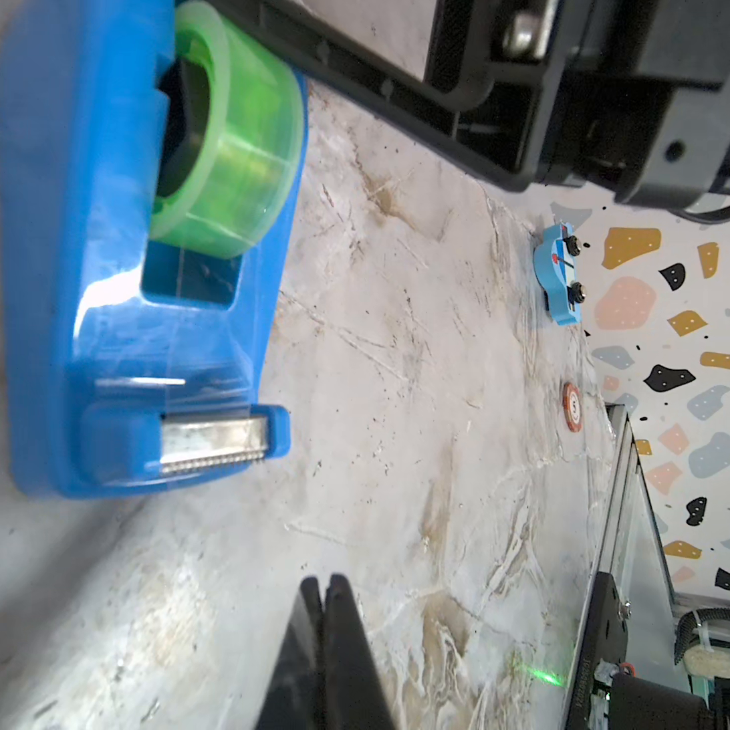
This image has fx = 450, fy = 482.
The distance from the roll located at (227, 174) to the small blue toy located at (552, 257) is 33.8 centimeters.
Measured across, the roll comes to 2.4 centimeters.
